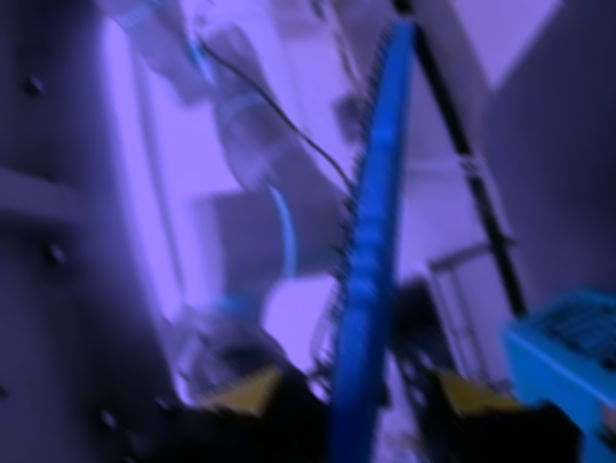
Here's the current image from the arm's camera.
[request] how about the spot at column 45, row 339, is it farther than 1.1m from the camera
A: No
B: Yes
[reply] B
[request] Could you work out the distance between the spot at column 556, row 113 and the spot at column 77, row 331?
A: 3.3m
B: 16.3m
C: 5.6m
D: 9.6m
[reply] A
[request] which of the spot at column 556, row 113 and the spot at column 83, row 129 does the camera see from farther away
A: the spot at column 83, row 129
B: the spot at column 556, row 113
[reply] A
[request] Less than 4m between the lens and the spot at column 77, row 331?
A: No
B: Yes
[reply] B
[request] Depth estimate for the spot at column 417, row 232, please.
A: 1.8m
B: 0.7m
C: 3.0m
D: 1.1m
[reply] C
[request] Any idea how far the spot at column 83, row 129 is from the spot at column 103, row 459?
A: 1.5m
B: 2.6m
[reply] B
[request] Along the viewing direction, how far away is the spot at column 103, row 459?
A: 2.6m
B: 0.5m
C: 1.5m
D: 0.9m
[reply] A
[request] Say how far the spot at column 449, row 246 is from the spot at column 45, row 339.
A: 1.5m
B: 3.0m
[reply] B
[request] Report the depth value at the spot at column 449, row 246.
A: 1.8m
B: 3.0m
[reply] B
